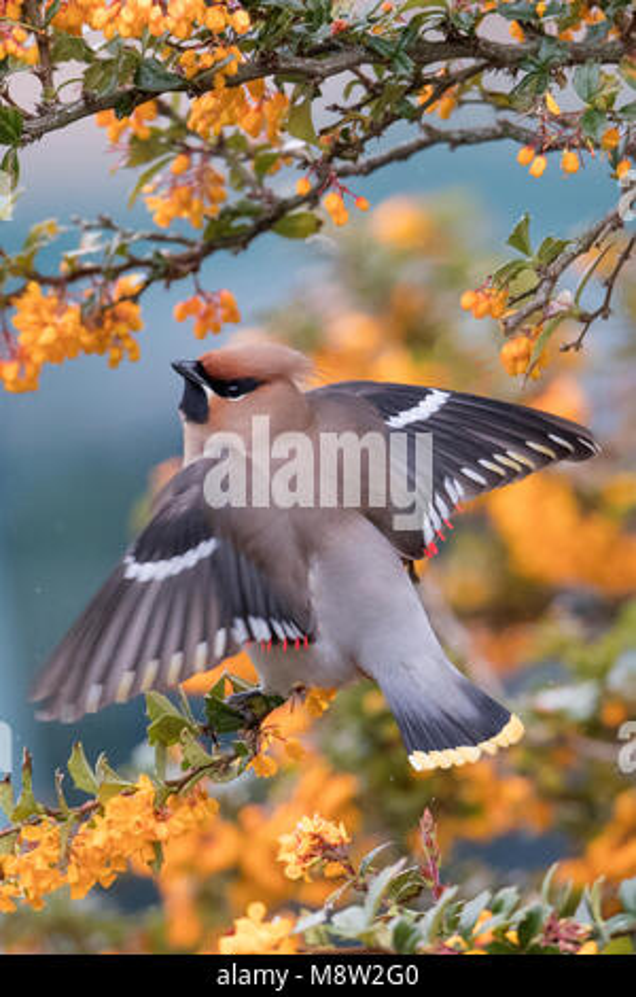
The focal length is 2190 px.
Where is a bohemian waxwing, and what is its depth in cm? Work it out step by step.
Location: (306, 550)
Edge pixels: (34, 690), (586, 431)
Apparent size = √((586 − 34)² + (690 − 431)²) = 610 px
Actual size ≈ 24.0 cm
Depth = focal length × actual size ÷ apparent size = 2190 × 24.0 ÷ 610 = 86.2 cm
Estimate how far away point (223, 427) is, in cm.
89.1
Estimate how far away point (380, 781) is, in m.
1.126
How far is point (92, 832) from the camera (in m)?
0.778
